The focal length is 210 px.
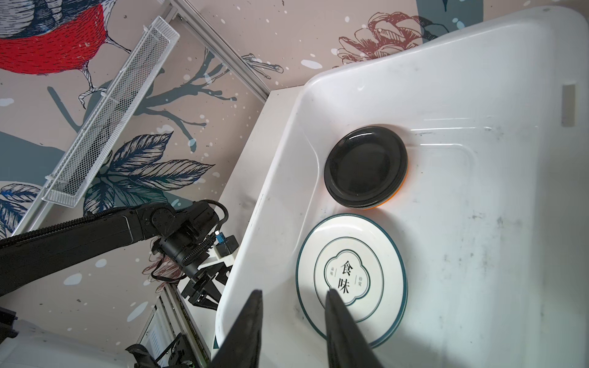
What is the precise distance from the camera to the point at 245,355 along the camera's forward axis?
62mm

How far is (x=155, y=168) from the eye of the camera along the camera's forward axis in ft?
2.06

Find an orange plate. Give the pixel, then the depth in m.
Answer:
[386, 201], 0.337 m

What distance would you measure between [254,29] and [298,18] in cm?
15.0

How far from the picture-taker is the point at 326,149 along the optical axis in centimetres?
43.1

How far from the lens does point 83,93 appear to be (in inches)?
19.71

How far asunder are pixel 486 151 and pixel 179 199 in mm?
771

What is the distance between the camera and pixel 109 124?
0.51m

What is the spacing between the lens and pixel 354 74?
32.2 cm

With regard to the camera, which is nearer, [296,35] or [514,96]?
[514,96]

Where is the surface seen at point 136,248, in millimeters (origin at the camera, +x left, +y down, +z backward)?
(481, 194, -632)

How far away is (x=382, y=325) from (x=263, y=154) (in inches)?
19.49

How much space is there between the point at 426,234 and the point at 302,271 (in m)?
0.21

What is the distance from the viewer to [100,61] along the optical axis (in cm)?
50.9

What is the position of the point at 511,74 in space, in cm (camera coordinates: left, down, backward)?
(-23.9, -10.9, -22.6)

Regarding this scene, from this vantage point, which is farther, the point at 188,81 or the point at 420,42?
the point at 188,81

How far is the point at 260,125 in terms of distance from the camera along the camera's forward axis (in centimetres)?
71.9

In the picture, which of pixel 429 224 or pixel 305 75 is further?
pixel 305 75
